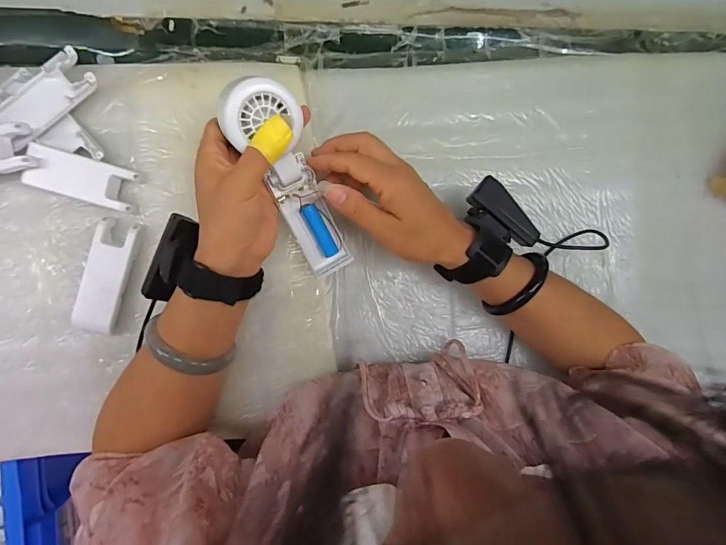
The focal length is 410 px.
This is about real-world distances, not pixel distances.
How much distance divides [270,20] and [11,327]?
0.379 metres

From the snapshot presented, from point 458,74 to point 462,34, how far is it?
4.1 centimetres

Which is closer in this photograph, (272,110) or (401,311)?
(272,110)

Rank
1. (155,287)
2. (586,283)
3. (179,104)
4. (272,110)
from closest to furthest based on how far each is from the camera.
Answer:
(272,110) < (155,287) < (179,104) < (586,283)

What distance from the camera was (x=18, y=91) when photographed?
0.372m

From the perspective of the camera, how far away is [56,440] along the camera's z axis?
14.98 inches

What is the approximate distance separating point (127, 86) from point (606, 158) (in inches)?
18.91

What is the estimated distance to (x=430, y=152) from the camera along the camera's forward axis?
0.420 metres

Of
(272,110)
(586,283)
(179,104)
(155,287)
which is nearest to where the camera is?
(272,110)

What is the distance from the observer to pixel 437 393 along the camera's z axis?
0.339 metres

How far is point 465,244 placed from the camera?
0.342 metres

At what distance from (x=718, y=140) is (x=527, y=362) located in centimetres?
31.1

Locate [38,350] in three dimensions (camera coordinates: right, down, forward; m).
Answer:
(-0.298, 0.071, 0.380)

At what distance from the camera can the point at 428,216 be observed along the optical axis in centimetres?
32.7

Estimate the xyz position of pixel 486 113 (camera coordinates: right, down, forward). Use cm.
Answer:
(12.6, -16.3, 42.4)

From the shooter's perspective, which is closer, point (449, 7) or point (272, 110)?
point (272, 110)

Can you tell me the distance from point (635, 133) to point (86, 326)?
57.5cm

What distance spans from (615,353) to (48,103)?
54.4cm

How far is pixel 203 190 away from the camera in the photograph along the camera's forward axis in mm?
308

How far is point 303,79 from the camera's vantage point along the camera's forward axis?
40.2cm

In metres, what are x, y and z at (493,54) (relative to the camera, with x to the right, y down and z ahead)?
(0.134, -0.224, 0.425)

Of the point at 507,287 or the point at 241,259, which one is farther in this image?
the point at 507,287

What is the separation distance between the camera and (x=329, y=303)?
40.2 cm
